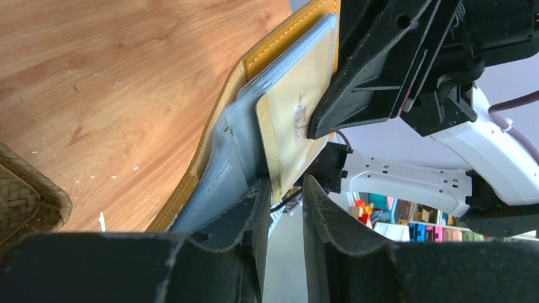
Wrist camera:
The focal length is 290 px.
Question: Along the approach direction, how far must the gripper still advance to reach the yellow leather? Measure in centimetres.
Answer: 3 centimeters

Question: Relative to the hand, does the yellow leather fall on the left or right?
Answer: Right

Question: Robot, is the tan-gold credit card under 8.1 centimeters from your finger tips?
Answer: Yes

